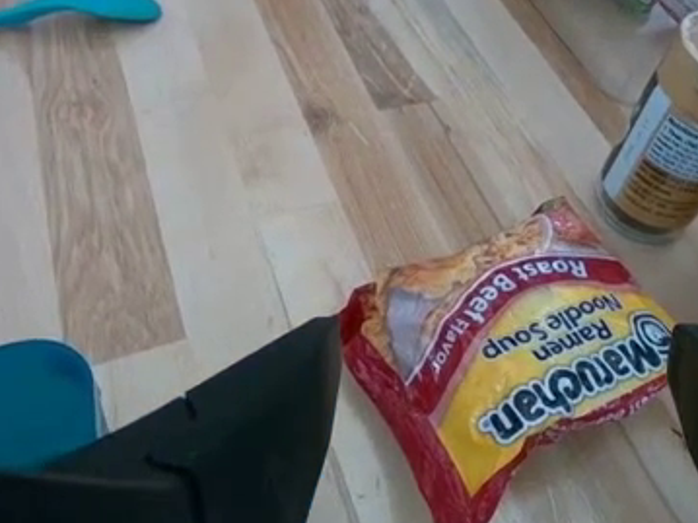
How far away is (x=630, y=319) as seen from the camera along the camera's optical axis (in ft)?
0.793

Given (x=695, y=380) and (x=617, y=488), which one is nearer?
(x=695, y=380)

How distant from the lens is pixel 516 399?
0.699 ft

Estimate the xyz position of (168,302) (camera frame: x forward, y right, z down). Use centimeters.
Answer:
(29.6, -7.8, 1.8)

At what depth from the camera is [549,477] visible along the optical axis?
0.256 m

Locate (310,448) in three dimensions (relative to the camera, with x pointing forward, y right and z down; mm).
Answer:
(93, -5, 27)

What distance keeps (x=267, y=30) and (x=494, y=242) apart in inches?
9.05

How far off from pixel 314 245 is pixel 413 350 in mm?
93

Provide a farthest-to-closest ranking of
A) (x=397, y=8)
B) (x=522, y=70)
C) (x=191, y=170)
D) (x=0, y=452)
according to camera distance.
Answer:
(x=397, y=8), (x=522, y=70), (x=191, y=170), (x=0, y=452)

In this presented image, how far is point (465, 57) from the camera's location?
413 mm

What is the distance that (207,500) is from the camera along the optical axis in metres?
0.064

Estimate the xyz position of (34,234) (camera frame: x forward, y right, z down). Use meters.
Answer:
(0.312, -0.141, -0.013)

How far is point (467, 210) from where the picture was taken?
336mm

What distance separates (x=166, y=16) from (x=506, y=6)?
0.235m

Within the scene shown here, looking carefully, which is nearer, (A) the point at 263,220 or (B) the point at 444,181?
(A) the point at 263,220

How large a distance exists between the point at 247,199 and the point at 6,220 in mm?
107

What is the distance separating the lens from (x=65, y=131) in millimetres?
350

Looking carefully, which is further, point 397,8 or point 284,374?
point 397,8

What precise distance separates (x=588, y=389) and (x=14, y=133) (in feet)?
1.001

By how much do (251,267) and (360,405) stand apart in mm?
85

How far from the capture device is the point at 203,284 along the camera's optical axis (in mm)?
301

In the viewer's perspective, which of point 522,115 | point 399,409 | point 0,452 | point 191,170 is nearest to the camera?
point 0,452

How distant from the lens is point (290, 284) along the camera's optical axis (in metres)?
0.304
